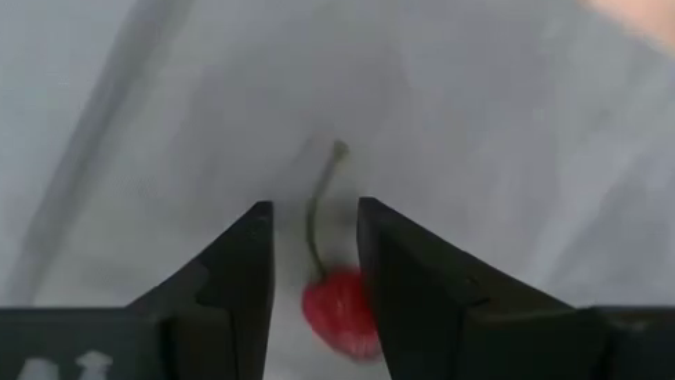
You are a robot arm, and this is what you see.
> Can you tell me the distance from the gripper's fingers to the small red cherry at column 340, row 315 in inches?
Approximately 1.1 inches.
